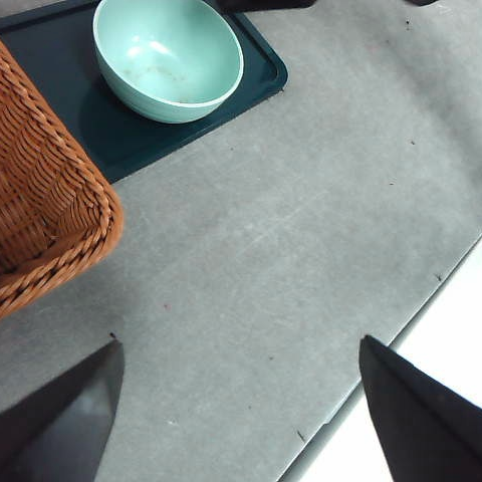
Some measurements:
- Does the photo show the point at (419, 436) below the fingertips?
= yes
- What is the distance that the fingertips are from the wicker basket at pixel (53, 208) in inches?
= 9.3
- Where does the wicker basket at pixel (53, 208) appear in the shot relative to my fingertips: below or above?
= above
